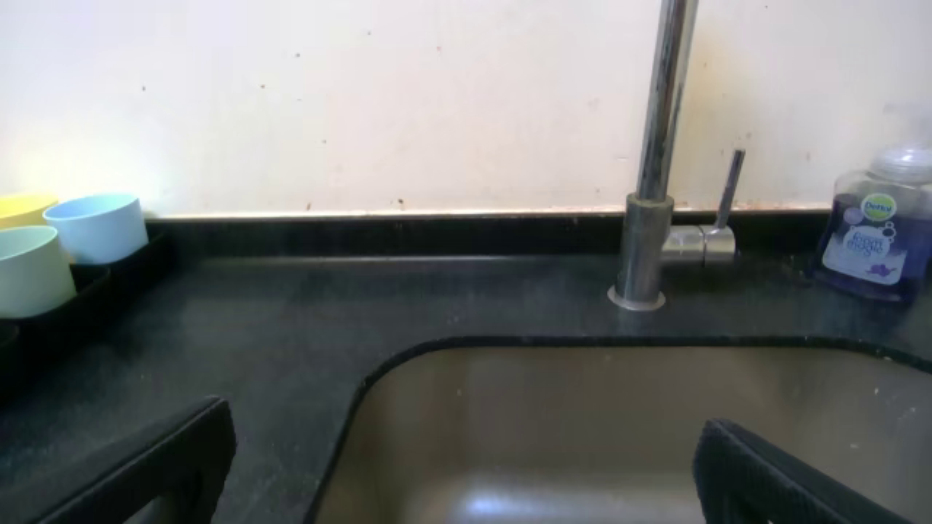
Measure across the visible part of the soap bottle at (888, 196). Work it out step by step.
Physical size ≈ 12.8 cm
Opposite edges: (862, 294), (904, 141)
Apparent size = sqrt((904 - 862)^2 + (294 - 141)^2) = 159 px
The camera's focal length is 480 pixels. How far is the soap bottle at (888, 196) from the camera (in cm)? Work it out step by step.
Distance from the camera = focal length * physical size / apparent size = 480 * 12.8 / 159 = 38.6 cm
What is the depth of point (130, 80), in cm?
46.4
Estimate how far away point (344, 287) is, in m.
0.458
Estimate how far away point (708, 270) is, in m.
0.460
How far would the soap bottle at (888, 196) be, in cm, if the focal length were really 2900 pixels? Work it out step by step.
Distance from the camera = focal length * physical size / apparent size = 2900 * 12.8 / 159 = 233.5 cm
